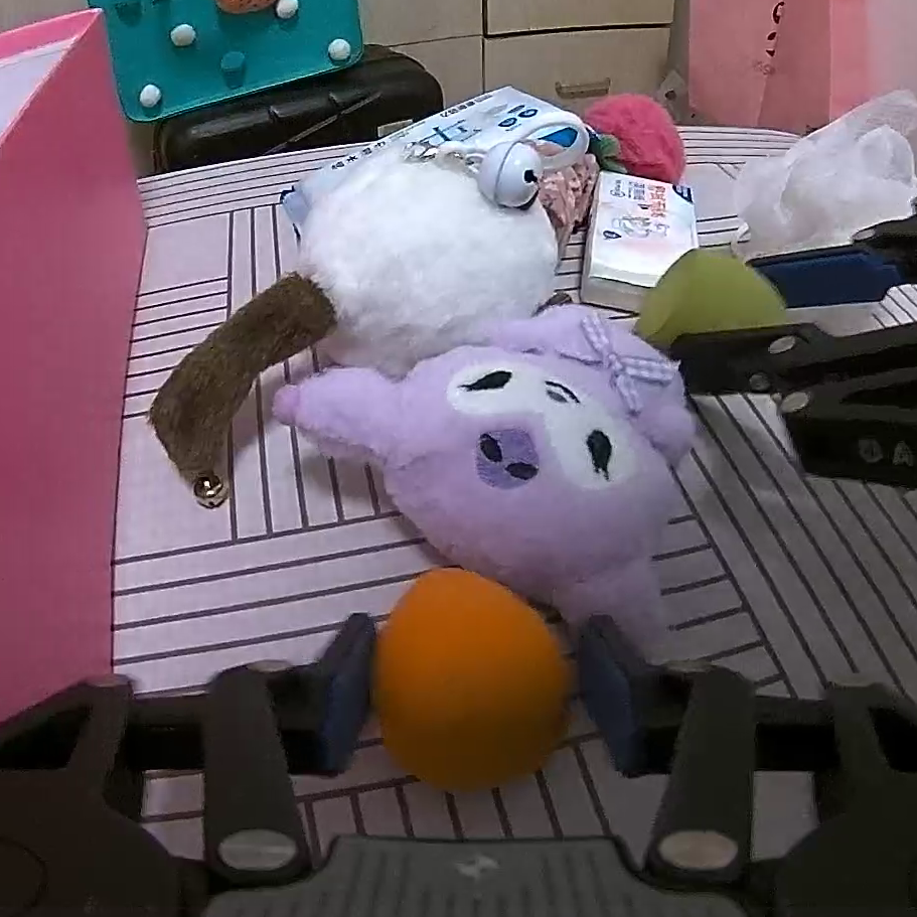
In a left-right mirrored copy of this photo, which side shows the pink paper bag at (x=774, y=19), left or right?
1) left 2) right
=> 1)
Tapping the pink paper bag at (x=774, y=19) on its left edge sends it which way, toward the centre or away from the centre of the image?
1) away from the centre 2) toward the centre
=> 1)
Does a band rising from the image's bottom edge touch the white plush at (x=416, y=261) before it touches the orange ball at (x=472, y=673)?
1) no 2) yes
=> 1)
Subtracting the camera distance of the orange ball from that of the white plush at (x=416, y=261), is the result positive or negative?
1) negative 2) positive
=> 2)
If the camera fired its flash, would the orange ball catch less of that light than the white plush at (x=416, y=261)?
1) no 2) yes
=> 1)
